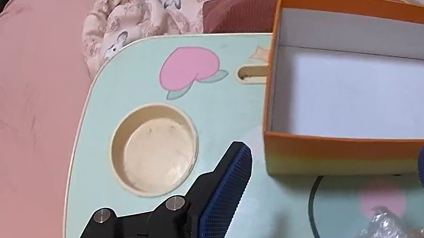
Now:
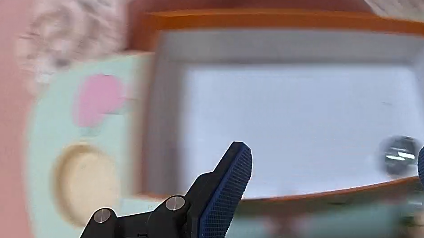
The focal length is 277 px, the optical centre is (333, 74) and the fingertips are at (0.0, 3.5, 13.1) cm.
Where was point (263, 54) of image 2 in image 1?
[363, 48]
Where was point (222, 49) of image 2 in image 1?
[326, 35]
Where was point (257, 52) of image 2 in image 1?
[359, 45]
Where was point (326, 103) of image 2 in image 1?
[415, 93]
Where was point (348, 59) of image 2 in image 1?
out of view
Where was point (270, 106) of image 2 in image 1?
[367, 92]
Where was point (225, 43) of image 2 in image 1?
[330, 28]
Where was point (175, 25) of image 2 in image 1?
[291, 2]
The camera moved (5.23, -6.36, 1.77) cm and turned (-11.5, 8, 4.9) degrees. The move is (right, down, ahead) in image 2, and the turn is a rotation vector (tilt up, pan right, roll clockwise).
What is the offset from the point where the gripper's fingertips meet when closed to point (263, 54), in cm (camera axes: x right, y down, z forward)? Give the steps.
Match in image 1: (363, 48)
Lens distortion: small
With the camera's turn undone = (363, 48) rotated by (11.5, -8, -4.9) degrees = (320, -11)
Parallax in y = -11 - 54 = -65 px
Pixels from centre = -11 - 74 = -85 px
Depth = (focal length * move down - pixels from centre * move ahead) / parallax = (277 * (-6.36) - (-85) * 1.77) / (-65) = (-1761.72 - (-150.45)) / (-65) = -1611.27 / (-65) = 24.8 cm
Right of the camera ≈ -6.4 cm
Down from the camera ≈ -1.9 cm
Offset = (right, down, depth) - fingertips = (-6.4, -1.9, 24.8) - (0.0, 3.5, 13.1) = (-6.4, -5.4, 11.7) cm
Would the fingertips close on that exact spot? no
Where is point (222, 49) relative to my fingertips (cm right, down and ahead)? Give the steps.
Match in image 1: (326, 35)
Lens distortion: small
With the camera's turn undone = (326, 35) rotated by (11.5, -8, -4.9) degrees = (279, -23)
Parallax in y = -23 - 49 = -72 px
Pixels from centre = -23 - 74 = -97 px
Depth = (focal length * move down - pixels from centre * move ahead) / parallax = (277 * (-6.36) - (-97) * 1.77) / (-72) = (-1761.72 - (-171.69)) / (-72) = -1590.03 / (-72) = 22.1 cm
Right of the camera ≈ -9.4 cm
Down from the camera ≈ -2.1 cm
Offset = (right, down, depth) - fingertips = (-9.4, -2.1, 22.1) - (0.0, 3.5, 13.1) = (-9.4, -5.6, 9.0) cm
Would the fingertips close on that exact spot? no
